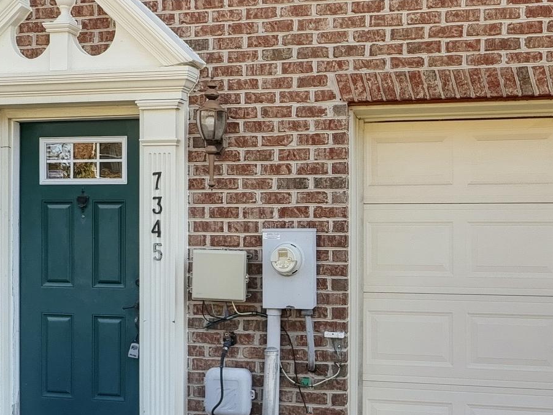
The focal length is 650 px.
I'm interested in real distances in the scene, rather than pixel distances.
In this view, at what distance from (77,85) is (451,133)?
2.35 meters

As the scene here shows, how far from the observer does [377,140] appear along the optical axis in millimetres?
4140

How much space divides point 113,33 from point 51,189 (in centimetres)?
112

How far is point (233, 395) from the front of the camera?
3.84 meters

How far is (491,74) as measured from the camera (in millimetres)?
3692

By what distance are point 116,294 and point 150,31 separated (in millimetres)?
1688

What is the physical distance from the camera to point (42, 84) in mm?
4231

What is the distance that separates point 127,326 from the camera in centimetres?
432

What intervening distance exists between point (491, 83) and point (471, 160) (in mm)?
514

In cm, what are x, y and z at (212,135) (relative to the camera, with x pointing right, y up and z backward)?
(-37, 42, -392)

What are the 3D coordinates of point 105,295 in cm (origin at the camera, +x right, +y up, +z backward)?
(-112, -59, -436)

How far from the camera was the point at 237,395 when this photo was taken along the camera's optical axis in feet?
12.6

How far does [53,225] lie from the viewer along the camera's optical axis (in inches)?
177

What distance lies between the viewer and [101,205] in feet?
14.4

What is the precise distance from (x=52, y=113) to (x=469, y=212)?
9.09ft

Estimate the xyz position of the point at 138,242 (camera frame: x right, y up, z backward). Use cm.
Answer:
(-89, -24, -428)

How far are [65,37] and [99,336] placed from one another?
1919 mm

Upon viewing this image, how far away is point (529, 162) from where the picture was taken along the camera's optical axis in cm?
389
